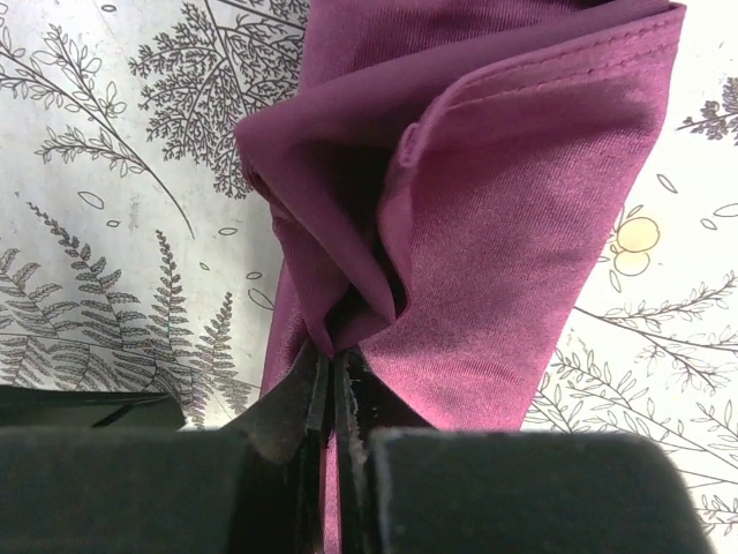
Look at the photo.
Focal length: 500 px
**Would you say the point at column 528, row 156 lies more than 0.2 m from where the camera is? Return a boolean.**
false

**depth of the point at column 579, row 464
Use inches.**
1.3 in

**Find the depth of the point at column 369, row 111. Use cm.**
11.4 cm

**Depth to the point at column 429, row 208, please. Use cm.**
13.1 cm

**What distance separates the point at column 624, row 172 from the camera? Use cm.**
12.5 cm

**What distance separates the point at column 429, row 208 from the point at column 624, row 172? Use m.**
0.047 m

